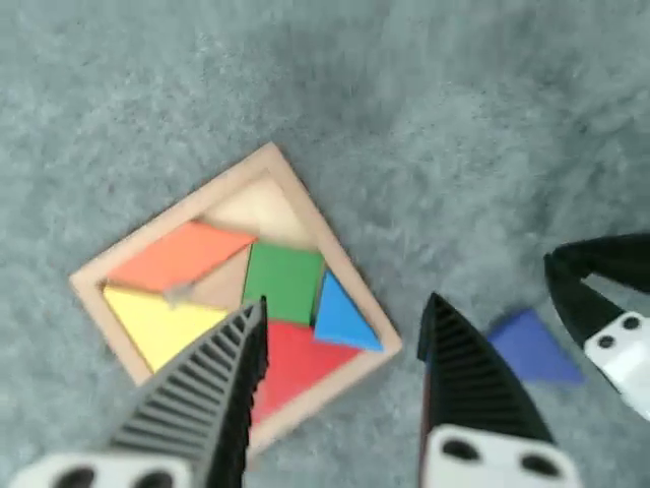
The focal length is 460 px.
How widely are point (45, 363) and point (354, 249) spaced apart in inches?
6.64

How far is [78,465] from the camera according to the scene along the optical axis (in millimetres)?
71

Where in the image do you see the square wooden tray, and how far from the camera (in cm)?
(164, 216), 22.4 cm

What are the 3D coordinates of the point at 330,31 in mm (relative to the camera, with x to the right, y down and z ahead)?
(4, -105, 228)

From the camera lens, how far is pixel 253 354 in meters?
0.110

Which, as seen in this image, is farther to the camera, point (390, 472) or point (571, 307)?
point (390, 472)

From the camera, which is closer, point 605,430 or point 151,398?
point 151,398

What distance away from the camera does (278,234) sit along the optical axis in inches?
9.05

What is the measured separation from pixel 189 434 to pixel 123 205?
0.586ft

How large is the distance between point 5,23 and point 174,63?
0.088 meters

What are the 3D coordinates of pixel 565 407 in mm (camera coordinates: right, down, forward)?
(125, 84, 237)

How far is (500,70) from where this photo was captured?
0.753 feet

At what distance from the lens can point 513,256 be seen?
23.5 centimetres

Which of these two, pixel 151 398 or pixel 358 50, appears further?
pixel 358 50

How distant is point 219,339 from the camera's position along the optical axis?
10.6cm

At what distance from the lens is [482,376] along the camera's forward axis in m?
0.093

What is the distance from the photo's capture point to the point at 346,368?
0.227 metres

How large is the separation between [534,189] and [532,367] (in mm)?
89
